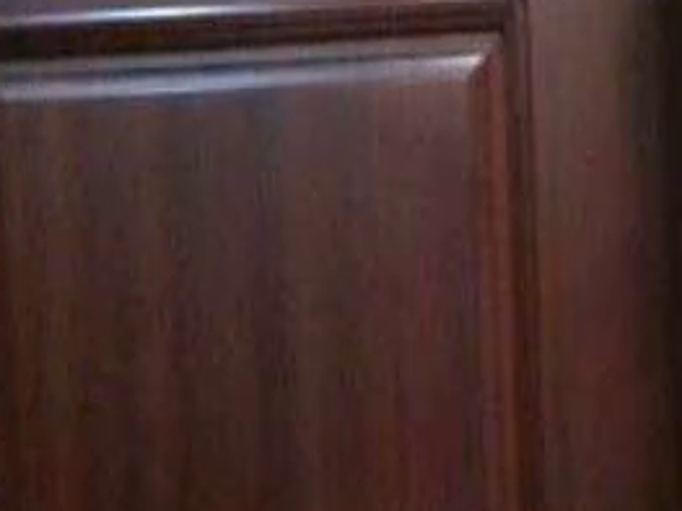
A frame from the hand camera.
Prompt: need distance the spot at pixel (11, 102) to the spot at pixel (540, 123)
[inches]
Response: 16.2

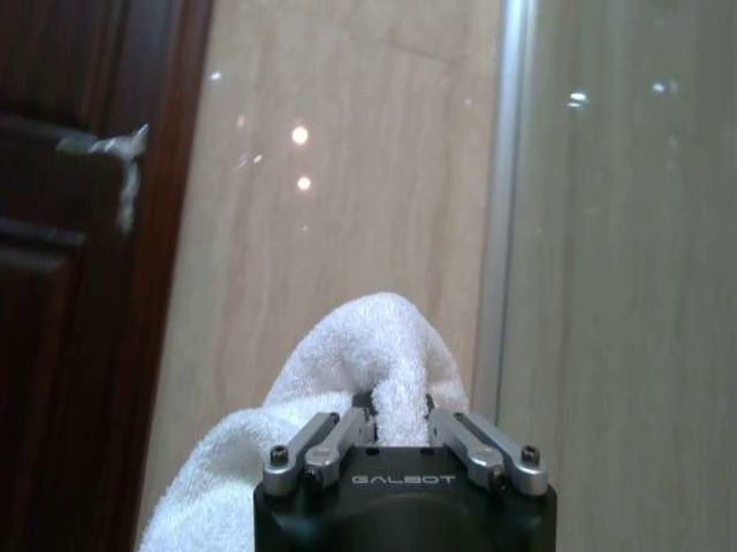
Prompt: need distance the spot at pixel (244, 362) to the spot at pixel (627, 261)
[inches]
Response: 28.4

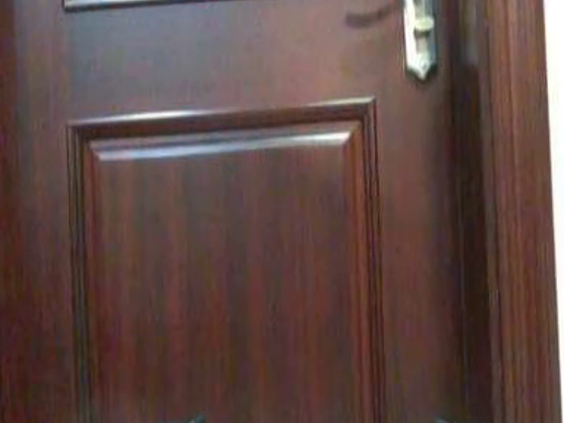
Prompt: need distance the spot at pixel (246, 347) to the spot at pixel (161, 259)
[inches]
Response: 6.3

